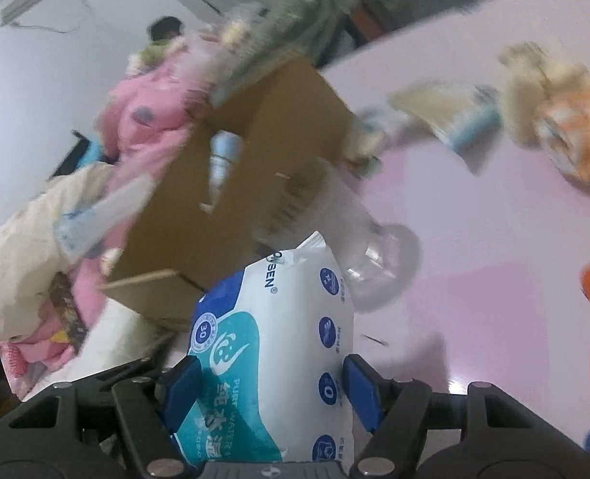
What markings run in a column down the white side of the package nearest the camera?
Round blue icons
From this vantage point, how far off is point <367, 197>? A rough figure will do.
0.33 m
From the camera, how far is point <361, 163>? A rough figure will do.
0.37 m
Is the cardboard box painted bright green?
No, the cardboard box is plain brown.
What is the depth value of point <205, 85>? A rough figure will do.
0.89 m
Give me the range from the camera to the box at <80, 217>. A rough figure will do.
0.55 m
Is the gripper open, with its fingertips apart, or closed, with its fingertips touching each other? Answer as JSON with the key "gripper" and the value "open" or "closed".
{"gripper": "open"}
